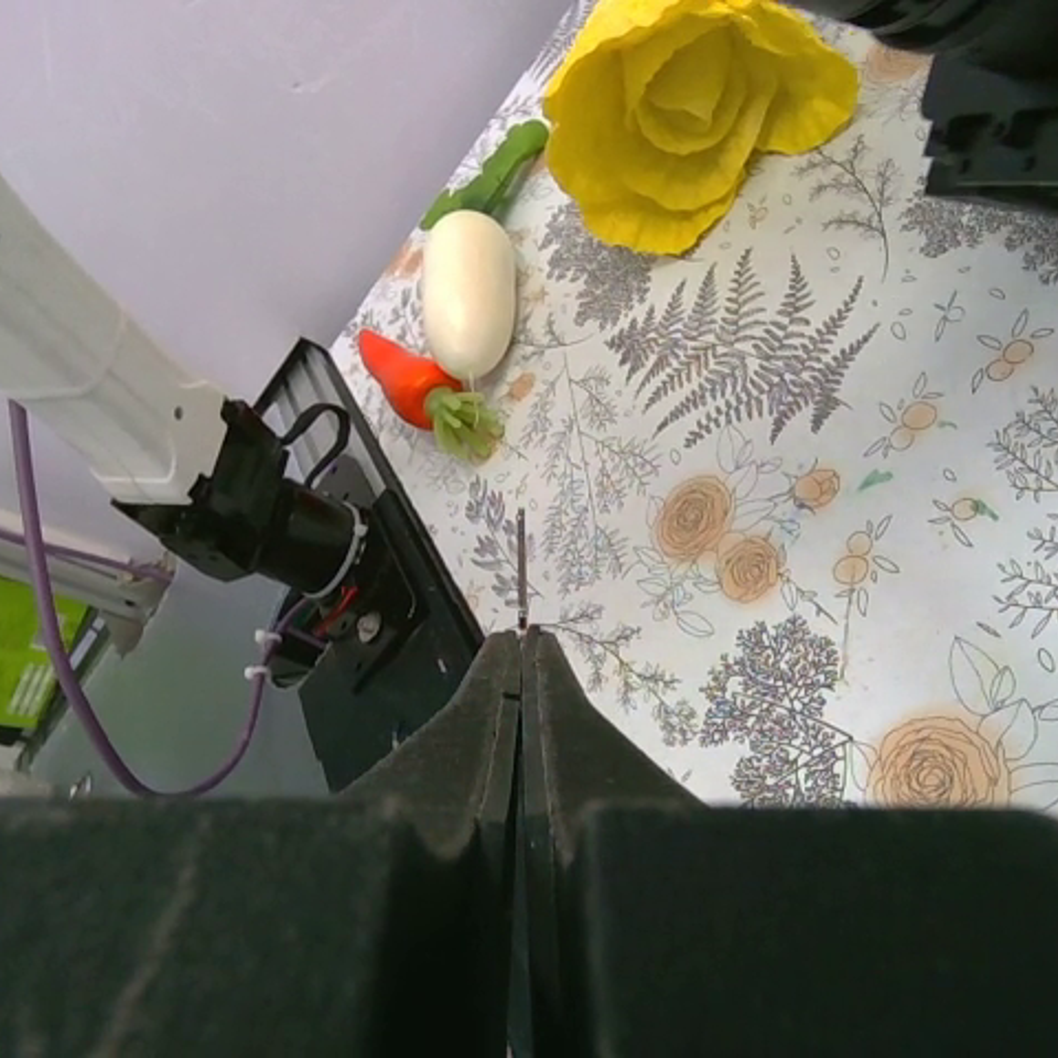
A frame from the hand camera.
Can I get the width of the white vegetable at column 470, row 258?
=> Approx. 2.2 inches.
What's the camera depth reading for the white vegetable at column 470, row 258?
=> Approx. 20.3 inches.
